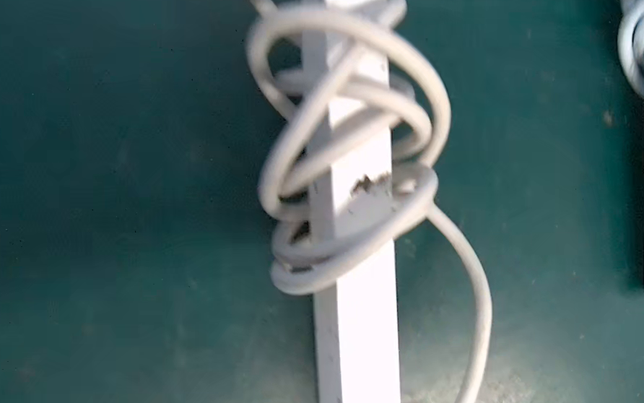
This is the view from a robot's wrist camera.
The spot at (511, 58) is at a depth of 9.9 in.
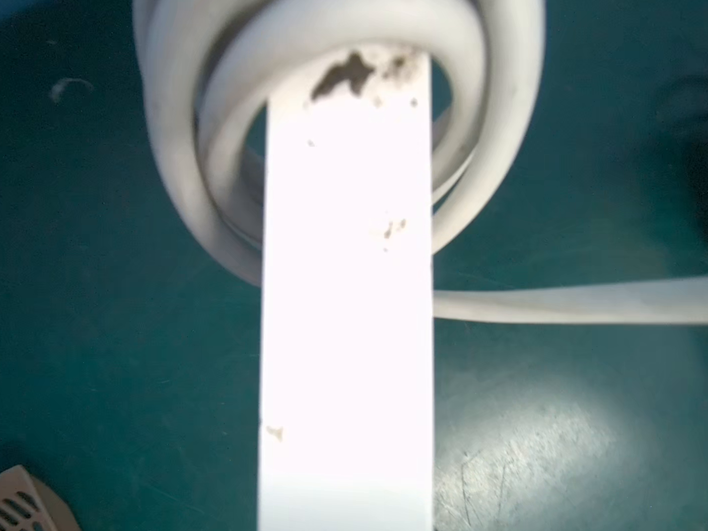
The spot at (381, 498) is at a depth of 2.0 in.
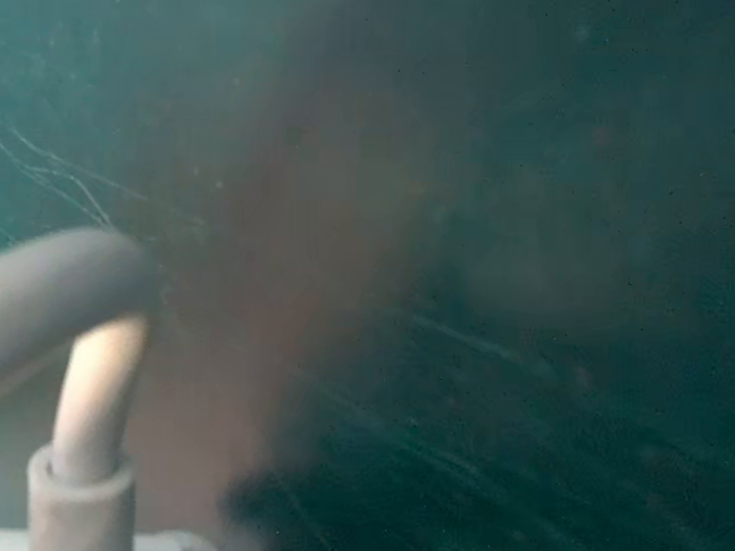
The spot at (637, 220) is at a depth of 3.0 in.
